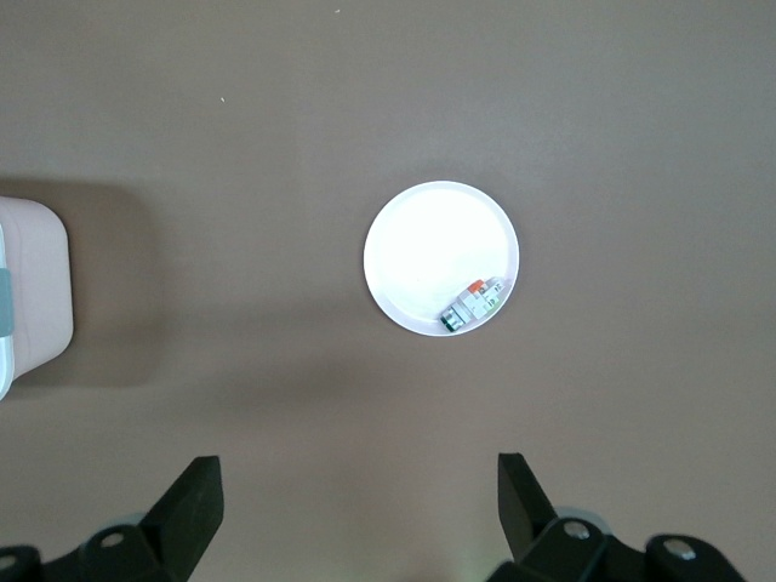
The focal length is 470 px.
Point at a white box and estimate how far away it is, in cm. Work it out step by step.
Location: (36, 314)
Endpoints: (36, 203), (36, 366)
Span in pixels = 366 - 203 = 163 px
Actual span ≈ 18.4 cm
Distance from the camera = focal length * actual span / span in pixels = 470 * 18.4 / 163 = 53.1 cm
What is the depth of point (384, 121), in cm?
55.2
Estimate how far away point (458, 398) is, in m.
0.600
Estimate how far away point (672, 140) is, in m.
0.554
